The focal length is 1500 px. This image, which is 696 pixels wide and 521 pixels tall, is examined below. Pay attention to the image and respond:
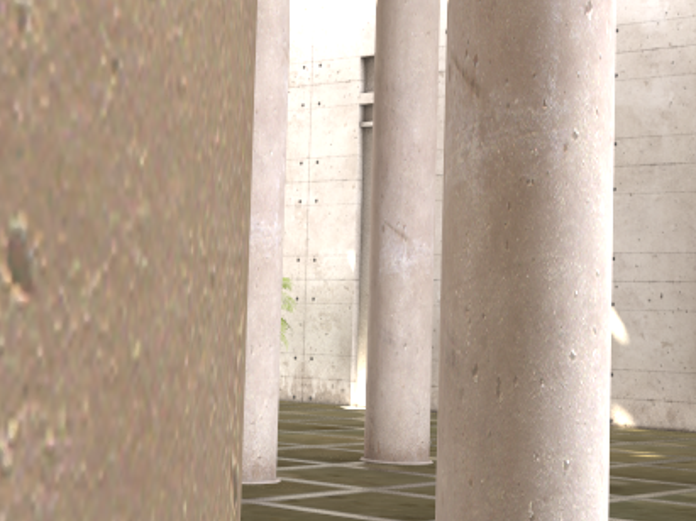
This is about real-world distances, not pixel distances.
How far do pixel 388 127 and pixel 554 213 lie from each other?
38.5 feet

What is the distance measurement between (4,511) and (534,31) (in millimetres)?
6288

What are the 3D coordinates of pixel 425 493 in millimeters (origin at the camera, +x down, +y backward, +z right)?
(2311, -15142, 761)

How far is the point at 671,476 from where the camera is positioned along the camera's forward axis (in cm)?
1823

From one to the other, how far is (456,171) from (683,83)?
2114 cm

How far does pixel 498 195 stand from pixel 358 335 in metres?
24.8

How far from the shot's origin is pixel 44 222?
886mm

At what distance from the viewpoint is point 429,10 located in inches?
734

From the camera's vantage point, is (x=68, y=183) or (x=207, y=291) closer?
(x=68, y=183)

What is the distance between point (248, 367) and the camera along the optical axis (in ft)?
50.3

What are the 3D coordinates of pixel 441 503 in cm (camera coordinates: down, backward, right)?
(113, -713, 43)

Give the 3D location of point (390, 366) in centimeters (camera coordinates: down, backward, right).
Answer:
(128, -1837, 50)

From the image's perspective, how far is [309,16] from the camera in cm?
3274

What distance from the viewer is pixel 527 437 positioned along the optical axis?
22.5 ft

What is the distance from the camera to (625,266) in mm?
27865

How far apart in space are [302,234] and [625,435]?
9609 millimetres

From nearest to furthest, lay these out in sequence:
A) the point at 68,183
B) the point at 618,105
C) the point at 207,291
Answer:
the point at 68,183
the point at 207,291
the point at 618,105

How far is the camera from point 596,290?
7.02m

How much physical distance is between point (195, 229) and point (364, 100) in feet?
101

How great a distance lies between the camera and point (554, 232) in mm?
6914

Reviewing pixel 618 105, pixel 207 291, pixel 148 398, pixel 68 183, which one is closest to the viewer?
pixel 68 183
